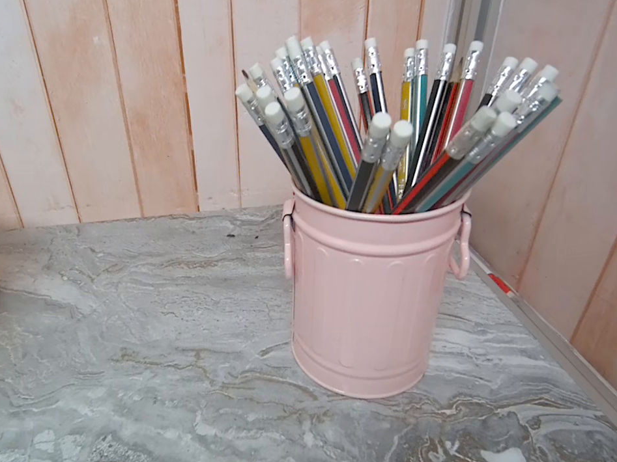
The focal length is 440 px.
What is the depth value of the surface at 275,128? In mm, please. 193mm.
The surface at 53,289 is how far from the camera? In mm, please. 355mm.
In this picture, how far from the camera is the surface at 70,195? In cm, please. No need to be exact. 46cm.
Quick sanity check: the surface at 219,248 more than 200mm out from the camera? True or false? True.
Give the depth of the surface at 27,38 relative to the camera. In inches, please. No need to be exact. 16in.
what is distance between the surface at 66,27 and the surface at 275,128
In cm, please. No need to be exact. 33cm.
